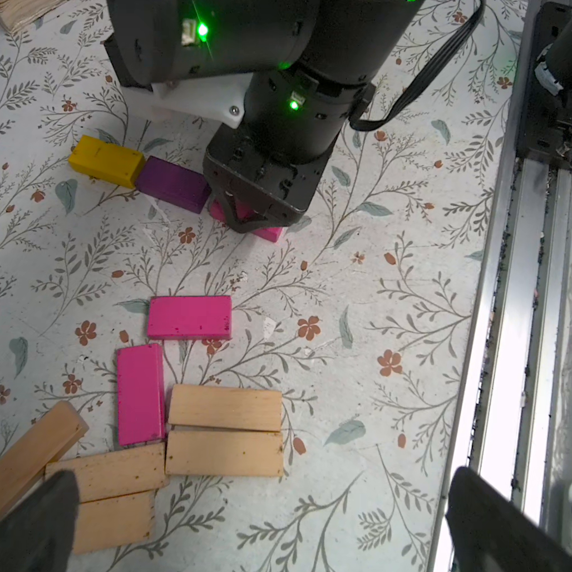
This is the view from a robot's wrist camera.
<question>In the camera's view, would moving the gripper a little to the right bring it sideways nearer to the purple block near (168, 182)?</question>
<answer>No</answer>
<question>If the screen darkens row by row starting at the bottom, which of the purple block near (168, 182) or the magenta block near (180, 316) goes dark first?</question>
<answer>The magenta block</answer>
